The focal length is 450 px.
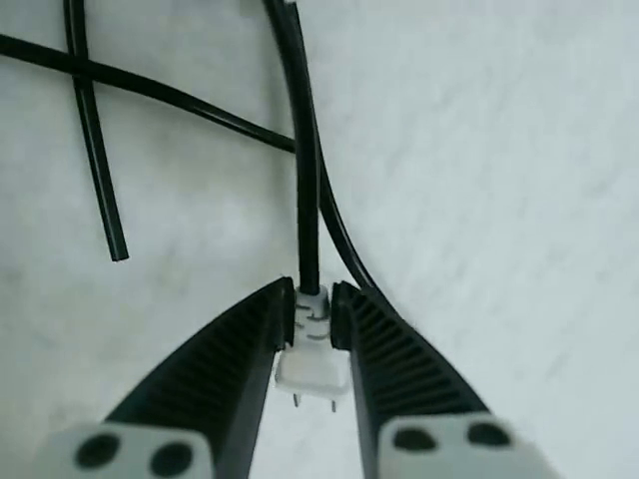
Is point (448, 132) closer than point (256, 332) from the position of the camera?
No

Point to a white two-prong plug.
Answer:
(312,366)

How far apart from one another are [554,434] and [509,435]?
0.14m

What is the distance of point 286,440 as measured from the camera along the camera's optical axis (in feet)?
0.60

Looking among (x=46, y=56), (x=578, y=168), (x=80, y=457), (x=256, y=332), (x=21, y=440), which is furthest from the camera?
(x=21, y=440)

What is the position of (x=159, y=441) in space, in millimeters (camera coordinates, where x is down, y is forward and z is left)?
(34, 74, 25)

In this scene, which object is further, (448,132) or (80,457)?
(448,132)

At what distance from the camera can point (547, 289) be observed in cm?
16.9

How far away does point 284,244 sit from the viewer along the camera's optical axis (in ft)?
0.51

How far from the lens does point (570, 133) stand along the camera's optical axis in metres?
0.15

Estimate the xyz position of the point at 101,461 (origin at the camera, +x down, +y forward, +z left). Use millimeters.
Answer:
(35, 70, 33)

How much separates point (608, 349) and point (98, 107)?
205 millimetres

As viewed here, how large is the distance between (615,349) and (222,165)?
6.59 inches

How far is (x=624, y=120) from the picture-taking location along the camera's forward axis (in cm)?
15.1

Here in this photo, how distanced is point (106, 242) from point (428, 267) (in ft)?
0.37

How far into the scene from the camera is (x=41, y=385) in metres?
0.17

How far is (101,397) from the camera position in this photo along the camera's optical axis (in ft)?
0.56

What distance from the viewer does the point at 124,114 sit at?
13.9cm
